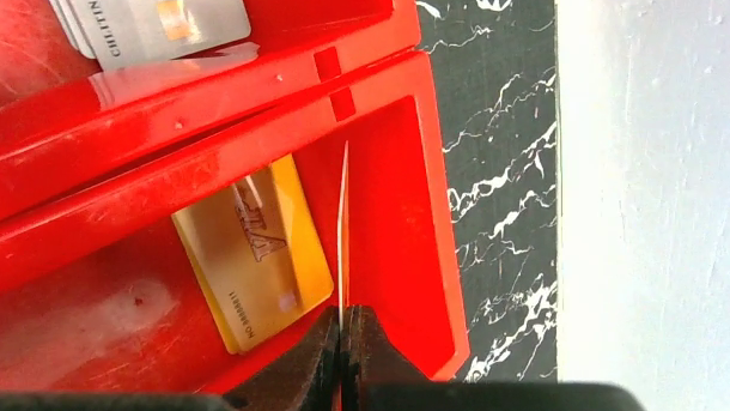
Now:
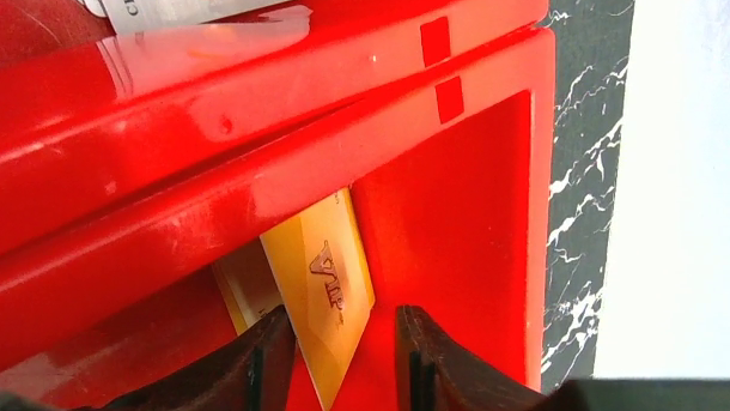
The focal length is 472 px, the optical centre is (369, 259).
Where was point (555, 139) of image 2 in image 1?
[490, 139]
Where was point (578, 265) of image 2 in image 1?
[528, 257]
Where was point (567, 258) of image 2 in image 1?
[515, 250]
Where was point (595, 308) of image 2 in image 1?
[550, 301]
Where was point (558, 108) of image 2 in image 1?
[489, 111]
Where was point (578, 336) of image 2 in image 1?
[536, 327]
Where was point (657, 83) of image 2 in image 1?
[585, 90]
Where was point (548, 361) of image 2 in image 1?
[507, 350]
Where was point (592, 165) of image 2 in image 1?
[531, 164]
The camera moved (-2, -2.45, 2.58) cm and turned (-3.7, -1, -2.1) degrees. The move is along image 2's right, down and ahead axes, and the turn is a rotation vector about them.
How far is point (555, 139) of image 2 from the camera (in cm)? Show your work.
In image 1: (490, 139)
Lens distortion: small
Without the rotation = (490, 139) rotated by (3.7, 1, 2.1) degrees = (506, 110)
Disparity in x = 506 − 555 = -49 px
Pixels from centre = 506 − 369 = 137 px
Depth = (focal length × move right − pixels from centre × move ahead) ÷ disparity = (472 × (-2) − 137 × 2.58) ÷ (-49) = (-944 − 353.46) ÷ (-49) = -1297.46 ÷ (-49) = 26.5 cm
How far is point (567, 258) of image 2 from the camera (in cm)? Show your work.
In image 1: (515, 250)
Lens distortion: small
Without the rotation = (515, 250) rotated by (3.7, 1, 2.1) degrees = (525, 225)
Disparity in x = 525 − 567 = -42 px
Pixels from centre = 525 − 369 = 156 px
Depth = (focal length × move right − pixels from centre × move ahead) ÷ disparity = (472 × (-2) − 156 × 2.58) ÷ (-42) = (-944 − 402.48) ÷ (-42) = -1346.48 ÷ (-42) = 32.1 cm
